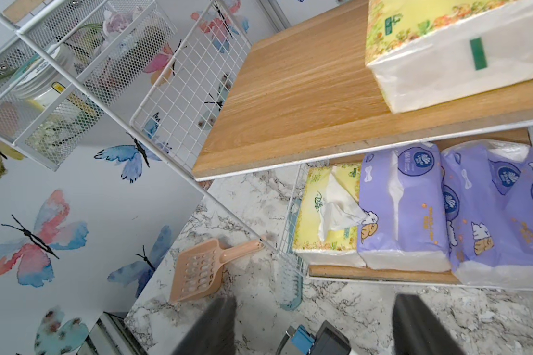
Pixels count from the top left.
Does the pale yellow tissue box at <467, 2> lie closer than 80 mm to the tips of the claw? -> no
